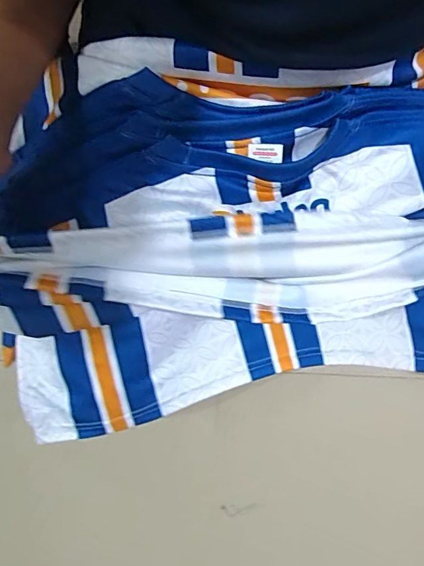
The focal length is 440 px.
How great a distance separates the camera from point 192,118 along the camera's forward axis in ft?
1.22

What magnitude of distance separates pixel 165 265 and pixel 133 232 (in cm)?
4.5

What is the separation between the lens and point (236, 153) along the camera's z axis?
0.39 meters

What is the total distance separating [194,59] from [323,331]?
0.32m

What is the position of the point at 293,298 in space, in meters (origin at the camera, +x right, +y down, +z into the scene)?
(0.083, 0.014, 0.441)

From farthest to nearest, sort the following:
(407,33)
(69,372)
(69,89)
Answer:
(69,372), (69,89), (407,33)

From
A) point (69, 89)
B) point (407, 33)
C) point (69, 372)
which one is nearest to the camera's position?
point (407, 33)

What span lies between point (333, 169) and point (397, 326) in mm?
178

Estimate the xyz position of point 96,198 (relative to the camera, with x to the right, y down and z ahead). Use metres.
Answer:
(-0.103, -0.078, 0.404)

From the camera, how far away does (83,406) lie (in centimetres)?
49.1

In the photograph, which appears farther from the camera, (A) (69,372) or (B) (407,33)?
(A) (69,372)

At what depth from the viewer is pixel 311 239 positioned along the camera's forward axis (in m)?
0.37

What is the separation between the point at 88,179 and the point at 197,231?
121 millimetres

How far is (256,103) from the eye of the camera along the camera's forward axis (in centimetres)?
38.4

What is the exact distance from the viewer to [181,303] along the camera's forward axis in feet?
1.33

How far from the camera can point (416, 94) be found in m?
0.38

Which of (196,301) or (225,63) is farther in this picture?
(196,301)

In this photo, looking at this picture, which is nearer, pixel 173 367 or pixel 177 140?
pixel 177 140

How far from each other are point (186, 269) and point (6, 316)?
0.503 feet

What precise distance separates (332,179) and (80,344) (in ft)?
0.96

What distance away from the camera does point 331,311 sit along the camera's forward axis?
434 millimetres

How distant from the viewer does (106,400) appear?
488 mm

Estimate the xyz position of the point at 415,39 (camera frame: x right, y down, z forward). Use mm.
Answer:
(183, -218, 352)
